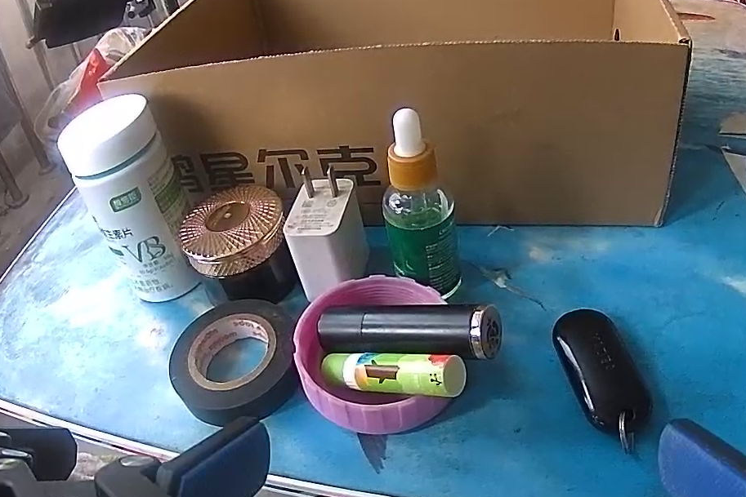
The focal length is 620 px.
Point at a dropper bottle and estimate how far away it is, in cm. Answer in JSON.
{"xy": [415, 204], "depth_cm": 28.2}
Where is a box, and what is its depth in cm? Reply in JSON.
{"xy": [538, 53], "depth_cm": 27.5}
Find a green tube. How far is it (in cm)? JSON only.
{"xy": [393, 374], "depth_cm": 24.8}
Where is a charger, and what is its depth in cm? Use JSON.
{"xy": [324, 226], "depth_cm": 29.3}
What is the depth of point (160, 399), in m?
0.287
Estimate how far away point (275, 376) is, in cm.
27.4
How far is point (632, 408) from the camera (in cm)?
25.3
